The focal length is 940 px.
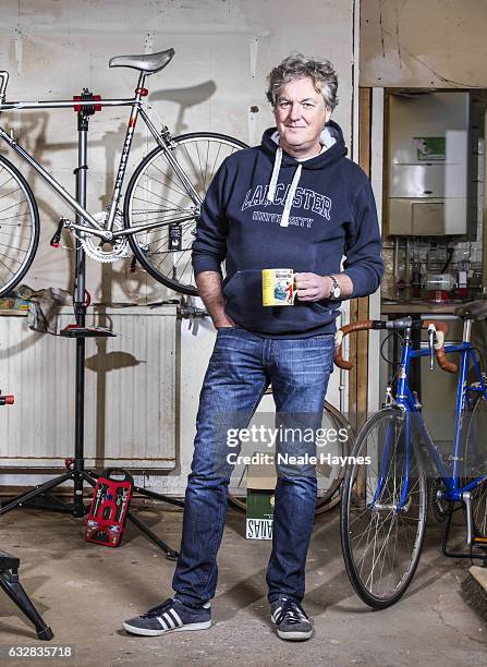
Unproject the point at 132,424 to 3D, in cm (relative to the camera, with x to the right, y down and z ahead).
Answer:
(-49, 40, 416)

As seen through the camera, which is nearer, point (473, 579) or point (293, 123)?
point (293, 123)

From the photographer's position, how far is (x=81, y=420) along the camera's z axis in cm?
393

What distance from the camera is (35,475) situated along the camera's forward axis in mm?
4266

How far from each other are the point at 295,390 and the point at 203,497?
1.26ft

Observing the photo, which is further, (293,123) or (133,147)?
(133,147)

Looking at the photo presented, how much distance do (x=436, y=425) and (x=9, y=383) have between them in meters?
2.20

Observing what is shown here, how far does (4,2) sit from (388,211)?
2603 mm

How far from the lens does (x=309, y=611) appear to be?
2834 millimetres

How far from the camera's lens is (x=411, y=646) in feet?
8.38

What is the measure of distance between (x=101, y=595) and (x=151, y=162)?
6.38 feet

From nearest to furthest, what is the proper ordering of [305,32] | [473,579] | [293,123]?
[293,123] → [473,579] → [305,32]

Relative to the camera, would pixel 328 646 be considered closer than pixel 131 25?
Yes

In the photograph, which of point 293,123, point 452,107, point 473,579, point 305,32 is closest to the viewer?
point 293,123

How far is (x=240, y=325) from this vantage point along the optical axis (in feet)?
8.46

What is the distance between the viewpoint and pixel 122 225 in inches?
153

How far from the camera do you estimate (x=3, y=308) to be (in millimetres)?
4184

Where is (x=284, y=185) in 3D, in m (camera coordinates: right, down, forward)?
(0.11, -0.40, 2.55)

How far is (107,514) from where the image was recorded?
3.58m

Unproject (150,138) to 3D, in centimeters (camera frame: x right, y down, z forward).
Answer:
(-42, -87, 421)

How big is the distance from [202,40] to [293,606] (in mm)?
2629

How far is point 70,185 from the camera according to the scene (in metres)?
4.25

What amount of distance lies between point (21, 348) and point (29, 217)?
58 cm
